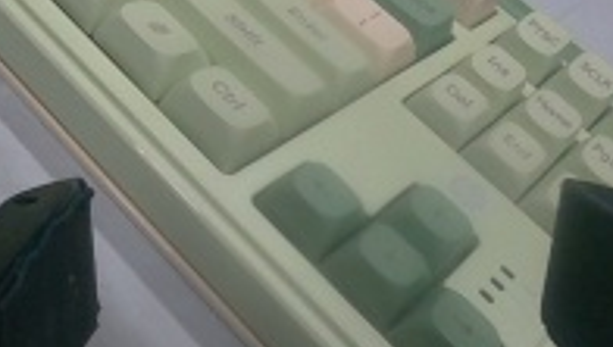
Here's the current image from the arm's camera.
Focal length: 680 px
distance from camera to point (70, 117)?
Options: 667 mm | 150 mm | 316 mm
150 mm
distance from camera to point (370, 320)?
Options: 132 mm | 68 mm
132 mm
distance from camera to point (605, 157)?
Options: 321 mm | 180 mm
180 mm
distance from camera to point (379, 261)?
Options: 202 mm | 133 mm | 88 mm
133 mm
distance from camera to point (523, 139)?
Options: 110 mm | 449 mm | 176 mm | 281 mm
176 mm
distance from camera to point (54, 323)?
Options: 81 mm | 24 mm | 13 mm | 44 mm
81 mm
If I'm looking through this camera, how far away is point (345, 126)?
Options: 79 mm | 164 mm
164 mm
